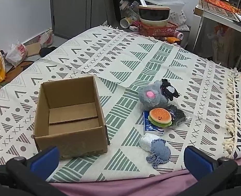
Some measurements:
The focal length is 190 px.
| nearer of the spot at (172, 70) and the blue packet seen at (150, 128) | the blue packet seen at (150, 128) |
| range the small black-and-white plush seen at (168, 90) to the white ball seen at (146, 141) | 164 mm |
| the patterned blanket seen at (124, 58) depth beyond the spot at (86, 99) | 202 mm |
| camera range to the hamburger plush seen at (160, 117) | 475 mm |
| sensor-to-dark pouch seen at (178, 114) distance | 514 mm |
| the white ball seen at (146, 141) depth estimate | 446 mm |
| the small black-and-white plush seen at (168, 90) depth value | 527 mm |
